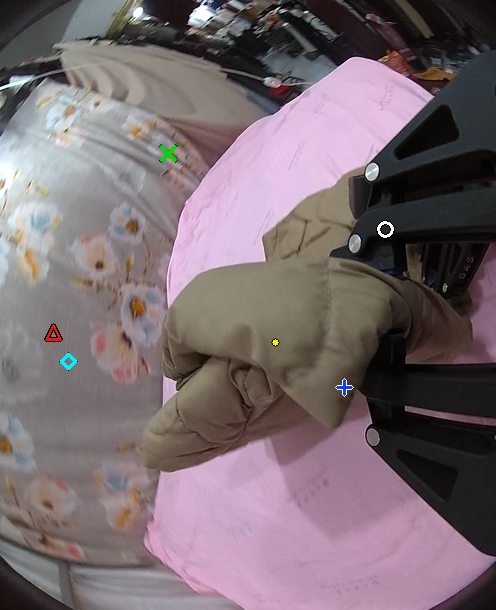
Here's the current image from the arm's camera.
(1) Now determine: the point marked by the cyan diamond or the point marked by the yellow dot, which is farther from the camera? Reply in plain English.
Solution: The point marked by the cyan diamond sits farther back.
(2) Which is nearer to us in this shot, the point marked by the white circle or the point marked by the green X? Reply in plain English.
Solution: I'd say the point marked by the white circle.
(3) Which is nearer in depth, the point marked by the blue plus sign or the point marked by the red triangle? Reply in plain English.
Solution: The point marked by the blue plus sign, it seems.
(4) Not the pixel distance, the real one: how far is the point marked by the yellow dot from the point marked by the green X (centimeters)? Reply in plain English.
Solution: About 109.4 cm, straight-line.
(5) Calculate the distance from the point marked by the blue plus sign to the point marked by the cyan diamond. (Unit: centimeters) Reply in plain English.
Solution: Somewhere around 70.9 cm.
